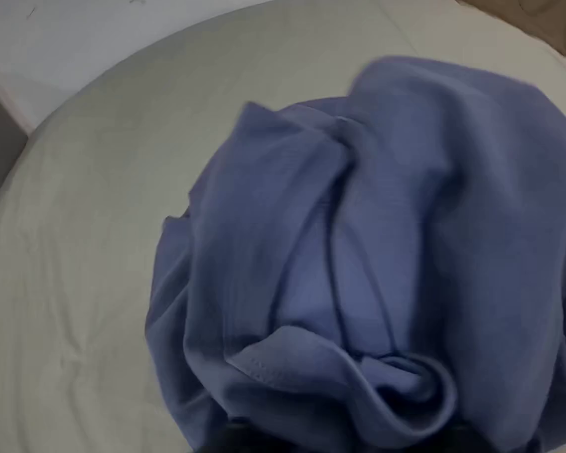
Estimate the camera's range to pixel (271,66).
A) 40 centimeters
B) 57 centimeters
A

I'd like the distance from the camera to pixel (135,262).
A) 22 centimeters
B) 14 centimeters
A

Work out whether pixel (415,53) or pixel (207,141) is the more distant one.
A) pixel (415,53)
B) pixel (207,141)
A

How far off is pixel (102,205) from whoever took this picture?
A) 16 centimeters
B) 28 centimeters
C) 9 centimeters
B

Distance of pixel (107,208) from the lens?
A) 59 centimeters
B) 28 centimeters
B

